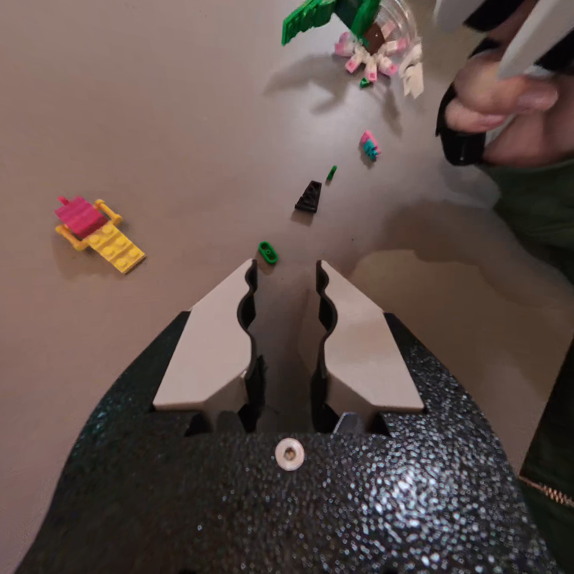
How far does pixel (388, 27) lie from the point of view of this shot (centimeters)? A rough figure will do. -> 21 cm
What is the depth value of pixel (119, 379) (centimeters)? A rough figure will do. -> 7 cm
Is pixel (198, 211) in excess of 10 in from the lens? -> No
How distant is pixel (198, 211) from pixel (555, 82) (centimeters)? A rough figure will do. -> 20 cm
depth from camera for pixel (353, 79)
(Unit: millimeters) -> 216 mm
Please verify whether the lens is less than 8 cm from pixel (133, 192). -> No
